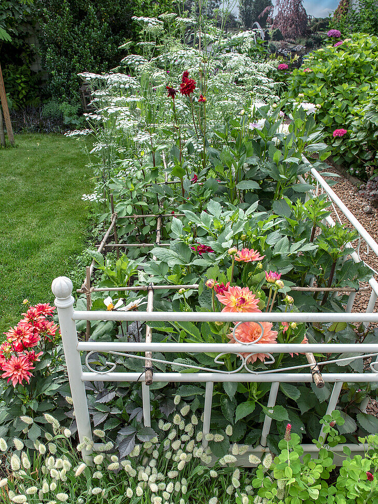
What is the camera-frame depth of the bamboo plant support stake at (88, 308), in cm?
164.9
